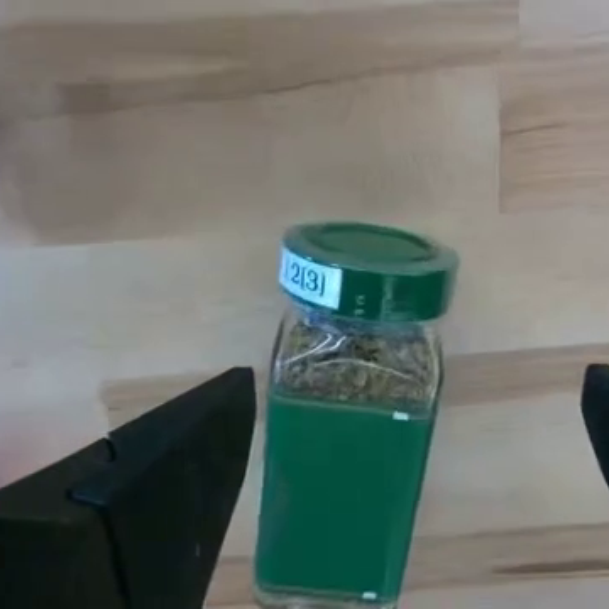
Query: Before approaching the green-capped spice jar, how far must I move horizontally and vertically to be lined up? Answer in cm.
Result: 1.8 cm left and 2.1 cm down to line up with the green-capped spice jar.
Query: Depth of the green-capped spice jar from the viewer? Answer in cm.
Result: Approximately 13.6 cm.
